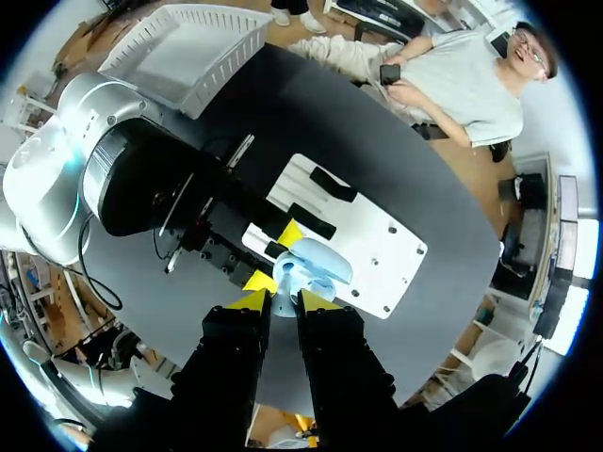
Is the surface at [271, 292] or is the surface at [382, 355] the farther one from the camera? surface at [382, 355]
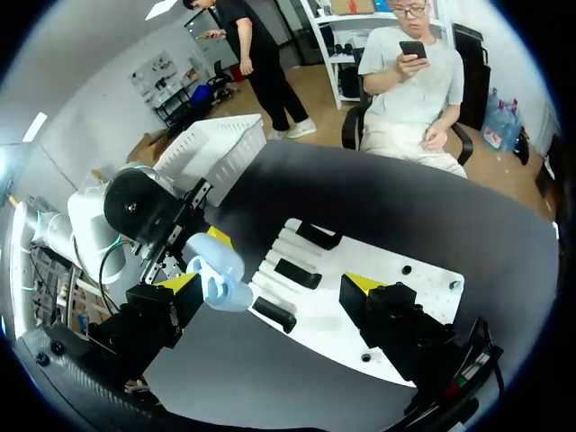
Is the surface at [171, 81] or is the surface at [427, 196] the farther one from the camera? surface at [171, 81]
